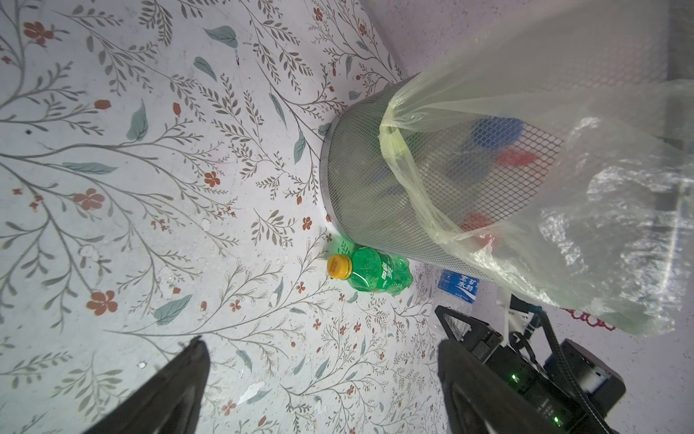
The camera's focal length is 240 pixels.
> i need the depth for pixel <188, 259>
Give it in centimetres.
22.9 centimetres or so.
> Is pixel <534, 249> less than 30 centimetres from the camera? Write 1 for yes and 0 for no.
1
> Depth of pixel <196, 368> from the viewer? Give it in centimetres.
Depth: 8.2 centimetres.
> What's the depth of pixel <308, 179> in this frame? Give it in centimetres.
About 31.4 centimetres.
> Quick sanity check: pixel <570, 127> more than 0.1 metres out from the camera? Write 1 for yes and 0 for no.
1
